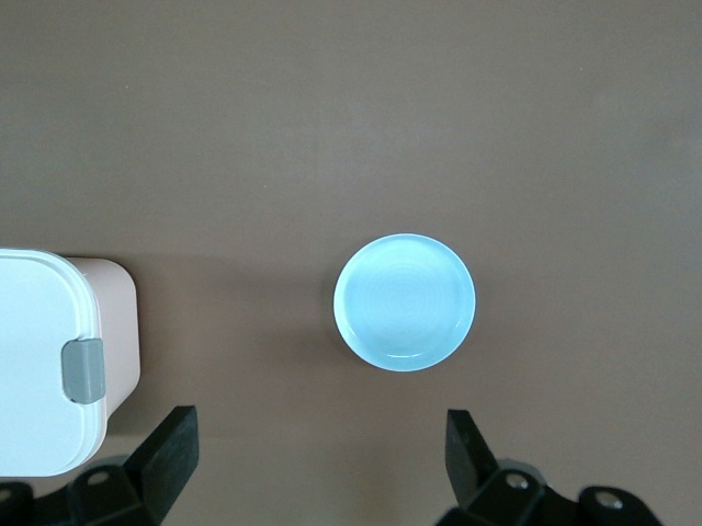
What's the depth to the surface at column 138, row 174? In mm, please. Answer in a sentence.
Along the camera's viewing axis, the surface at column 138, row 174 is 552 millimetres out.
The surface at column 593, row 356 is how far from the camera? In mm, please. Answer in a sentence.
From the lens, the surface at column 593, row 356 is about 585 millimetres away.
Depth to the surface at column 19, row 240, please. In mm, please. Answer in a sentence.
From where the picture was taken, the surface at column 19, row 240 is about 563 millimetres away.
Depth to the surface at column 630, row 320, please. In mm, please. Answer in a sentence.
In this image, the depth of the surface at column 630, row 320 is roughly 578 millimetres.
Now find how far the surface at column 12, row 143 is from the surface at column 244, row 52. In mm, please. Reply in plain English.
Straight-line distance, the surface at column 244, row 52 to the surface at column 12, row 143: 325 millimetres.
How much distance separates the camera from the surface at column 233, row 184? In mm, please. Answer in a sentence.
From where the picture was taken, the surface at column 233, row 184 is about 554 millimetres away.
Is the surface at column 12, row 143 nearer than 1000 millimetres to the camera or not? Write 1 for yes and 0 for no.
1
